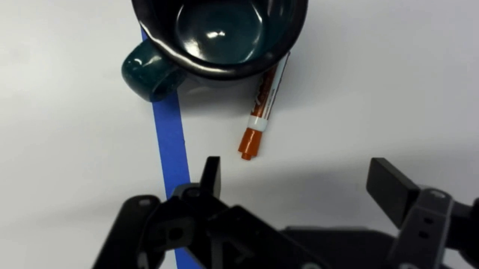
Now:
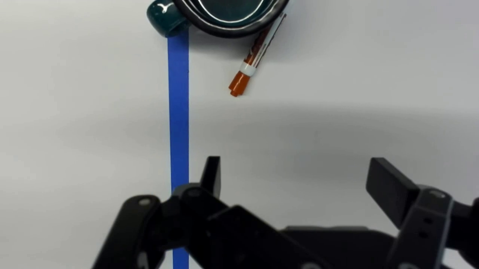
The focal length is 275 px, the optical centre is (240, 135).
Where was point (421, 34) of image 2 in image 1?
[445, 47]
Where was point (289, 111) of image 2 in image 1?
[317, 166]
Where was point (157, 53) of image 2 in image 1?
[142, 125]
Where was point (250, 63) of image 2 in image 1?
[259, 115]
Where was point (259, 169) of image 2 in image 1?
hidden
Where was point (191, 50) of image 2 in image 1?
[183, 115]
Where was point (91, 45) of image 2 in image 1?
[57, 131]
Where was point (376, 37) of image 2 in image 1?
[397, 60]
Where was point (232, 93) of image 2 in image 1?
[243, 156]
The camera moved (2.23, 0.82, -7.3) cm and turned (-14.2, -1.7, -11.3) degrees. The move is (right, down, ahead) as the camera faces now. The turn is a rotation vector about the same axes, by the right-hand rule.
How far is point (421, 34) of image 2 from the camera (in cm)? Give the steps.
Same point in image 1: (445, 47)
Lens distortion: small
Corrected for the turn = (445, 47) rotated by (14.2, 1.7, 11.3) degrees = (502, 12)
Shift in x = 502 - 421 = 81 px
Pixels from centre = 502 - 240 = 262 px
Depth = (focal length * move right - pixels from centre * move ahead) / shift = (275 * 2.23 - 262 * (-7.3)) / 81 = (613.25 - (-1912.6)) / 81 = 2525.85 / 81 = 31.2 cm
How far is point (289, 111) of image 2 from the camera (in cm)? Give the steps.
Same point in image 1: (317, 166)
Lens distortion: small
Corrected for the turn = (317, 166) rotated by (14.2, 1.7, 11.3) degrees = (325, 113)
Shift in x = 325 - 289 = 36 px
Pixels from centre = 325 - 240 = 85 px
Depth = (focal length * move right - pixels from centre * move ahead) / shift = (275 * 2.23 - 85 * (-7.3)) / 36 = (613.25 - (-620.5)) / 36 = 1233.75 / 36 = 34.3 cm
